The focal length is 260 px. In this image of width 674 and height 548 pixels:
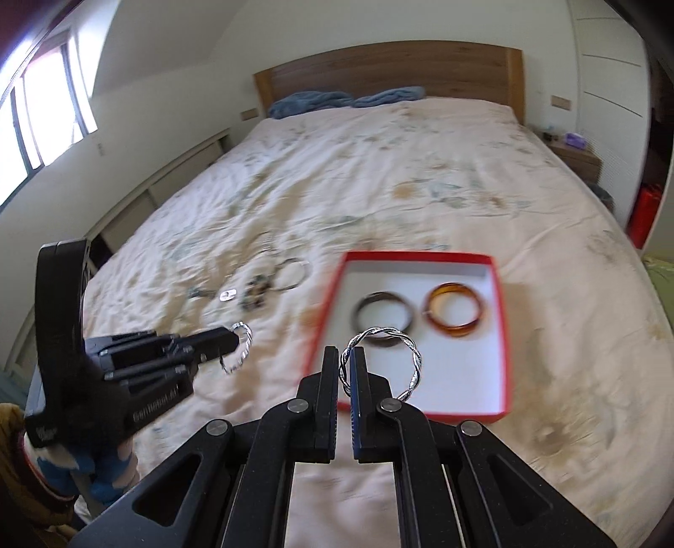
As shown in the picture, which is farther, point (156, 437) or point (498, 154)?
point (498, 154)

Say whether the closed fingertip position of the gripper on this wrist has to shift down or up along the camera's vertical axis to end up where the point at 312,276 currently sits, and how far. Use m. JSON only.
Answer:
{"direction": "up", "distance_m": 0.054}

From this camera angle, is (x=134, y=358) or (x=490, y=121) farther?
(x=490, y=121)

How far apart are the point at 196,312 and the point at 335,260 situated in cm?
26.1

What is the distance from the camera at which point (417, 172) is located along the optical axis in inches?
23.16

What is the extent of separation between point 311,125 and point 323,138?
0.35 m

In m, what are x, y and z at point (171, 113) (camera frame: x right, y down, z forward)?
(-1.229, -1.247, 1.235)

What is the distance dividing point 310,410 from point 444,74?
1.82 meters

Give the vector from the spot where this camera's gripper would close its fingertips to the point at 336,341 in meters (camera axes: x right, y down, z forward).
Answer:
(-0.009, 0.029, 0.183)

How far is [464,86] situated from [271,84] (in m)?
1.34

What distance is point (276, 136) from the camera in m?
1.21

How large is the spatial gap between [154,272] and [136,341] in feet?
1.55

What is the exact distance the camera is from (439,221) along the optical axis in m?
0.43

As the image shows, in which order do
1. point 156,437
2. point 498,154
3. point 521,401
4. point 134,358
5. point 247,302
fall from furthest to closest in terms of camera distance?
1. point 498,154
2. point 247,302
3. point 156,437
4. point 521,401
5. point 134,358

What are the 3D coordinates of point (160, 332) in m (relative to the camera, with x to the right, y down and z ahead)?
(-0.319, 0.078, 0.369)

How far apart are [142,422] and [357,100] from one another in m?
1.57

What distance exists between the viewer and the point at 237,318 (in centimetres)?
37.5

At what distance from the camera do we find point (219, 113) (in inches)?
65.53

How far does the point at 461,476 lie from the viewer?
0.166 feet

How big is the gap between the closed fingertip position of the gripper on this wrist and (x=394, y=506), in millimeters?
172

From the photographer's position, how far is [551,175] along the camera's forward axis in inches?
20.04

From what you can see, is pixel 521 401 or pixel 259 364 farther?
pixel 259 364

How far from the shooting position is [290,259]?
451mm

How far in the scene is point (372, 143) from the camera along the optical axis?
2.605 feet

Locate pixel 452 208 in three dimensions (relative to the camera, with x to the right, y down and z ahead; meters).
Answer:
(0.209, -0.152, 0.451)

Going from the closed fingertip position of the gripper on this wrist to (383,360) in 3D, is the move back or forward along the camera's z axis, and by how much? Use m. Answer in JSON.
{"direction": "forward", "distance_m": 0.155}

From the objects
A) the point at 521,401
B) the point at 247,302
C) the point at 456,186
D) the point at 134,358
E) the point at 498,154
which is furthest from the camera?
the point at 498,154
